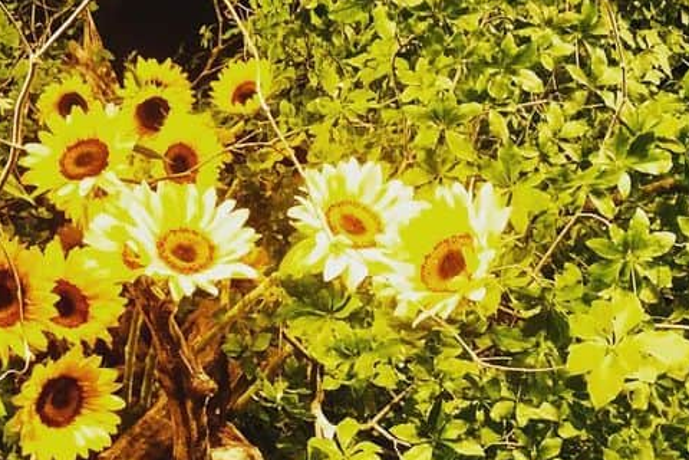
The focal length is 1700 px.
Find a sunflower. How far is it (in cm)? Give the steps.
Location: (177, 236)
Endpoints: (95, 223), (250, 249)
Apparent span = √((250 − 95)² + (249 − 223)²) = 157 px
Real span ≈ 12.4 cm
Depth = focal length × real span / apparent span = 1700 × 12.4 / 157 = 134.3 cm
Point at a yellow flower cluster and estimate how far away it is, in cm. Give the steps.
Location: (122, 235)
Endpoints: (10, 426), (233, 66)
Apparent span = √((233 − 10)² + (426 − 66)²) = 423 px
Real span ≈ 35.2 cm
Depth = focal length × real span / apparent span = 1700 × 35.2 / 423 = 141.5 cm
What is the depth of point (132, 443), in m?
1.523
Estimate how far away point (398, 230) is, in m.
1.350
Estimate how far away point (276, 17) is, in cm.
198.3
